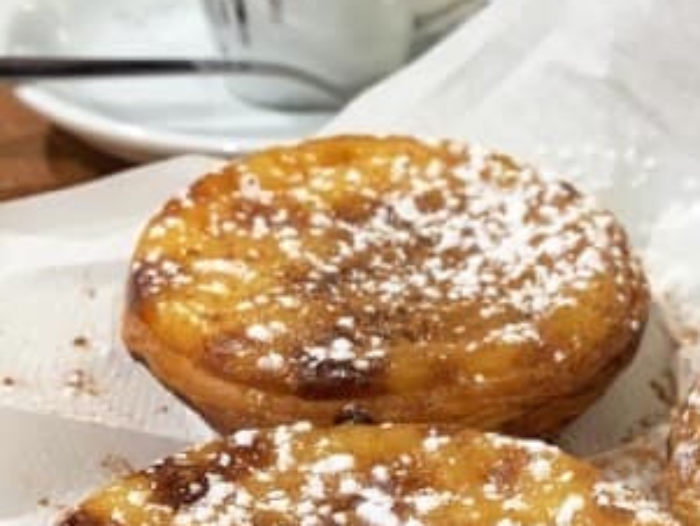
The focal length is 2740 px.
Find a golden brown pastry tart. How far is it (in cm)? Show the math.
Location: (384, 292)
Edge pixels: (129, 282), (645, 296)
Span in the image = √((645 - 129)² + (296 - 282)²) = 516 px
True span ≈ 8.6 cm
Depth = focal length · true span / span in the image = 2740 · 8.6 / 516 = 45.7 cm
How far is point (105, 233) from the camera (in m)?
0.49
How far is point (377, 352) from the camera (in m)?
0.45
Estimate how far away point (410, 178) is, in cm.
48.6
